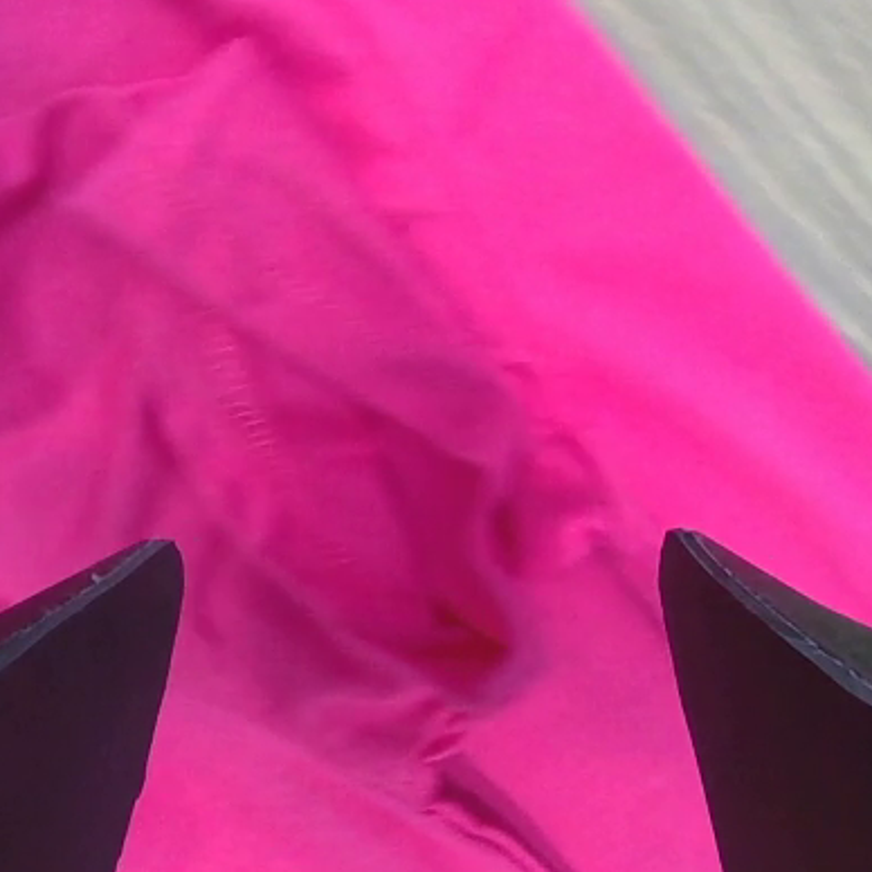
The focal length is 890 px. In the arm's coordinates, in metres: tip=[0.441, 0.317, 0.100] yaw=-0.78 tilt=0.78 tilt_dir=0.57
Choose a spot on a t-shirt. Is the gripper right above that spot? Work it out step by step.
T-shirt: at (176, 232)
Where the gripper would land: (375, 493)
Error right in the picture ~ -0.041 m
Error up in the picture ~ 0.058 m
Picture right, in the arm's axes = (cos(yaw), sin(yaw)) = (cos(-0.78), sin(-0.78)) = (0.711, -0.703)
Picture up, in the arm's axes = (-sin(yaw), cos(yaw)) = (0.703, 0.711)
Move = error right * picture right + error up * picture up = -0.041 * (0.711, -0.703) + 0.058 * (0.703, 0.711) = (0.012, 0.070) m
New position = tip + move = (0.441, 0.317) + (0.012, 0.070) = (0.453, 0.387) m
Length of the move = sqrt(0.012**2 + 0.070**2) = 0.071 m
Lined up (within 0.02 m)? 0.071 >= 0.02, so no
